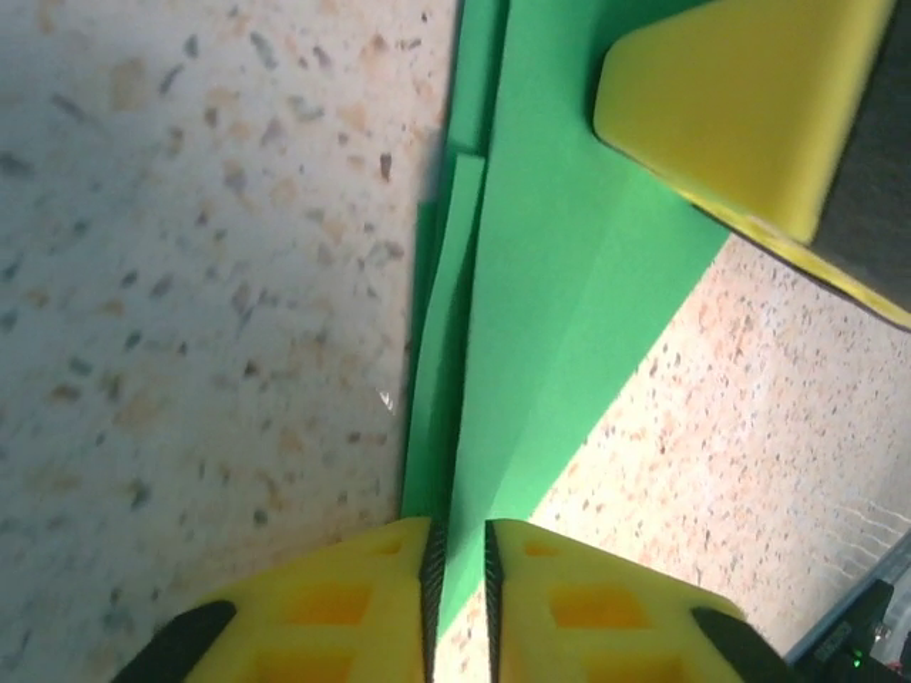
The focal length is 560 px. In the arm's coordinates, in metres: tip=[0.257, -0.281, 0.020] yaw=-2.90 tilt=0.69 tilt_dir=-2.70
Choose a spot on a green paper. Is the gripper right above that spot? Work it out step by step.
Green paper: pixel (434, 406)
Going straight down, the gripper lands at: (433, 518)
Error right in the image ~ 0.001 m
Error up in the image ~ 0.021 m
Image right, in the arm's axes = (cos(yaw), sin(yaw)) = (cos(-2.90), sin(-2.90)) = (-0.971, -0.239)
Image up, in the arm's axes = (-sin(yaw), cos(yaw)) = (0.239, -0.971)
Move = error right * image right + error up * image up = 0.001 * (-0.971, -0.239) + 0.021 * (0.239, -0.971) = (0.004, -0.021) m
Target = tip + move = (0.257, -0.281) + (0.004, -0.021) = (0.261, -0.302) m
Length of the move = sqrt(0.004**2 + (-0.021)**2) = 0.021 m
Lined up (within 0.02 m)? 0.021 >= 0.02, so no
